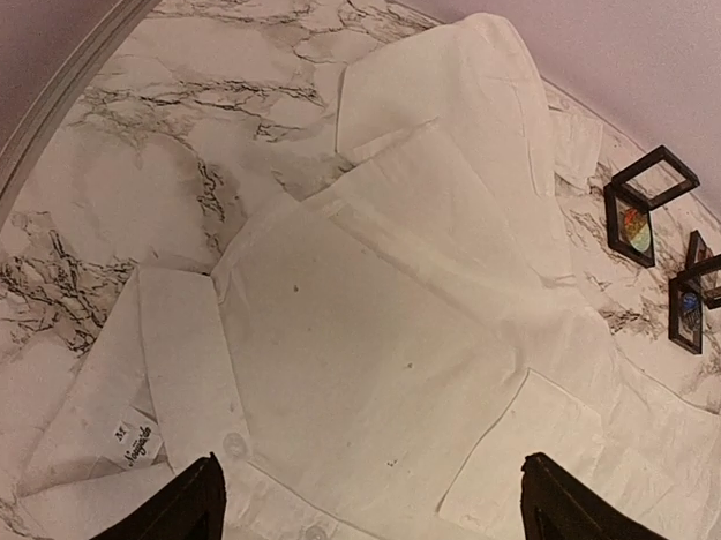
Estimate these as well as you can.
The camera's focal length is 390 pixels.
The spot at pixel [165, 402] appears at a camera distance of 18.1 cm.
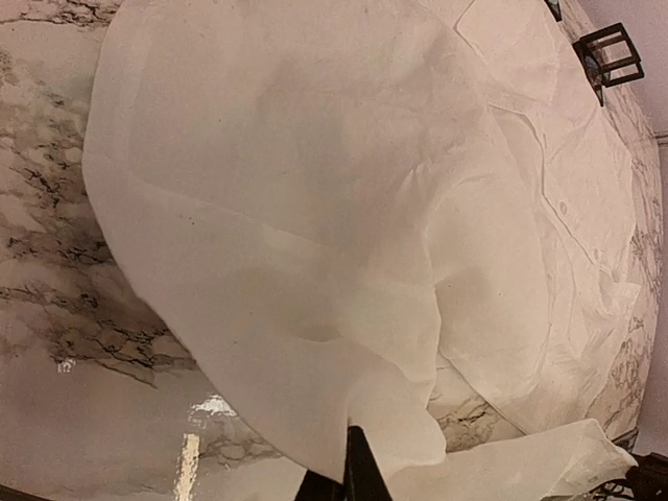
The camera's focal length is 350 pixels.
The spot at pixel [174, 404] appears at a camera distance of 13.3 cm.
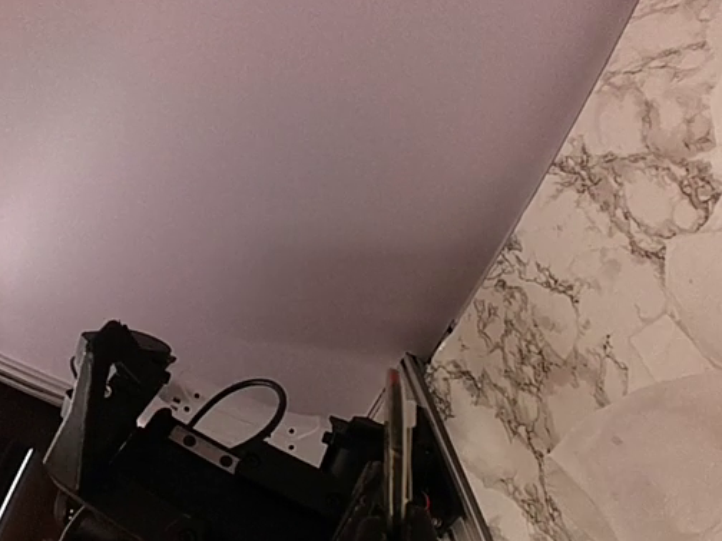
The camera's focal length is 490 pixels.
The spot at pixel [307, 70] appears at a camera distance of 59.1 cm.
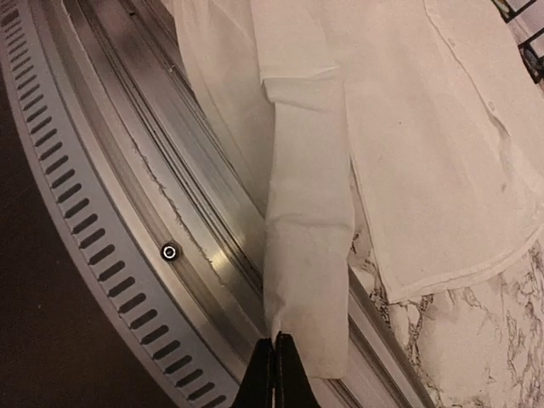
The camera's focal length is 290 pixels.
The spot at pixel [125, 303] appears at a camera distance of 14.4 cm.
